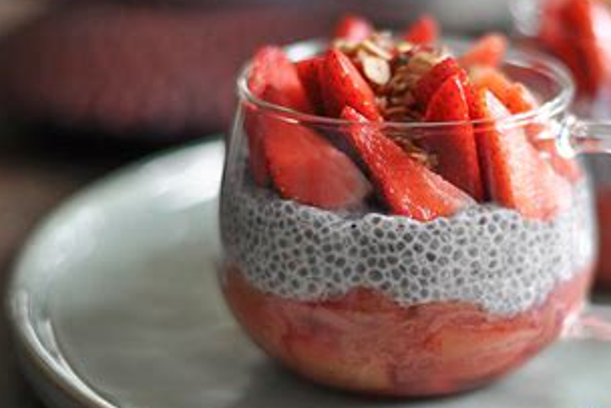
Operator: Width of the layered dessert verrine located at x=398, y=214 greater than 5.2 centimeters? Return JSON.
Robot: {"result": true}
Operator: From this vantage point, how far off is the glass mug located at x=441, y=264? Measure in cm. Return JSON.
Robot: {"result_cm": 46.5}
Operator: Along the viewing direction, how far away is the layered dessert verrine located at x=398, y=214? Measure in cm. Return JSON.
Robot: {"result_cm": 46.2}
